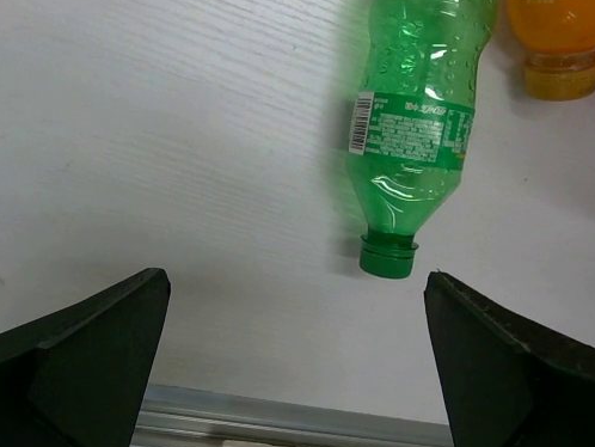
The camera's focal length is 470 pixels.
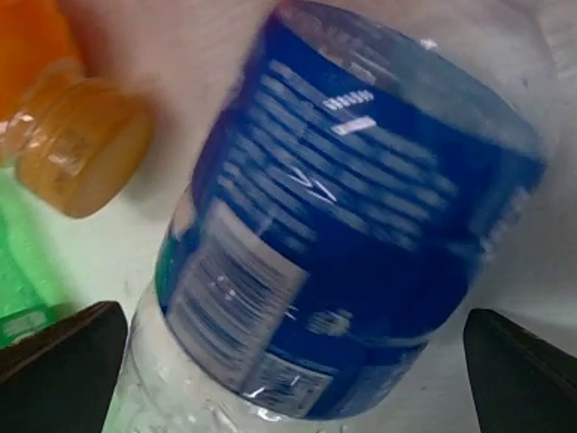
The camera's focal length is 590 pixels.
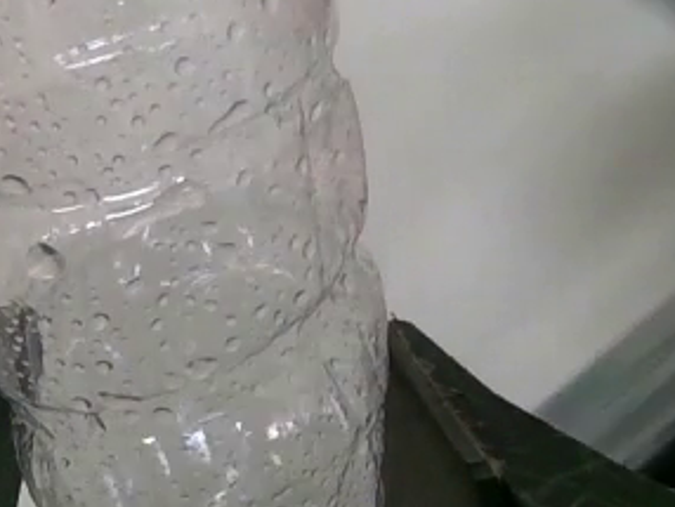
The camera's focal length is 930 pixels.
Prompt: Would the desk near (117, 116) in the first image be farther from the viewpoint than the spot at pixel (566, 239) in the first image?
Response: no

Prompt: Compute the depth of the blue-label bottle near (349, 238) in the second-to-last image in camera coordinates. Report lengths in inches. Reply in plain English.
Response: In camera coordinates, the blue-label bottle near (349, 238) in the second-to-last image has a depth of 4.1in.

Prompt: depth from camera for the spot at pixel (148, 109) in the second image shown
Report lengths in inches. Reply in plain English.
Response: Along the camera's viewing axis, the spot at pixel (148, 109) in the second image shown is 7.5in out.

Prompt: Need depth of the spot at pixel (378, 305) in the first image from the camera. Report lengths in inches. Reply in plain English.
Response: In camera coordinates, the spot at pixel (378, 305) in the first image has a depth of 11.8in.

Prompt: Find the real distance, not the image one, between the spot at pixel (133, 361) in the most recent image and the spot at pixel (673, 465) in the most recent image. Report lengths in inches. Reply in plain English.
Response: A string stretched from the spot at pixel (133, 361) in the most recent image to the spot at pixel (673, 465) in the most recent image would measure 14.6in.

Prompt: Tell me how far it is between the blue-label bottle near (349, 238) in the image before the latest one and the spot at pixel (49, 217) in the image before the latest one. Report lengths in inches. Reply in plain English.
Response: The 3D distance between the blue-label bottle near (349, 238) in the image before the latest one and the spot at pixel (49, 217) in the image before the latest one comes to 6.5in.

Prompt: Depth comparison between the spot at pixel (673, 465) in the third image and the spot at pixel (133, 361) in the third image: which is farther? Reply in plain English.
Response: Of the two, the spot at pixel (673, 465) in the third image and the spot at pixel (133, 361) in the third image, the farther is the spot at pixel (673, 465) in the third image.

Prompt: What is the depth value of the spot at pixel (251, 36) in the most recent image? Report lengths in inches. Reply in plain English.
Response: Relative to the camera, the spot at pixel (251, 36) in the most recent image sits at a depth of 4.4in.

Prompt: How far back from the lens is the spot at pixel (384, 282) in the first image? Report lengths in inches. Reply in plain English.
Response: The camera depth at the spot at pixel (384, 282) in the first image is 11.7in.

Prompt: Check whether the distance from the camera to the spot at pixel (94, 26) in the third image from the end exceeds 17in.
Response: no

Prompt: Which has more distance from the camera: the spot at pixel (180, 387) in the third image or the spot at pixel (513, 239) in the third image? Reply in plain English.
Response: Between the spot at pixel (513, 239) in the third image and the spot at pixel (180, 387) in the third image, the object deeper in the scene is the spot at pixel (513, 239) in the third image.

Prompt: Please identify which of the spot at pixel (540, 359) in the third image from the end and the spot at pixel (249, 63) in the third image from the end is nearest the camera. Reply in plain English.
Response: Between the spot at pixel (540, 359) in the third image from the end and the spot at pixel (249, 63) in the third image from the end, the one that comes first in depth is the spot at pixel (540, 359) in the third image from the end.

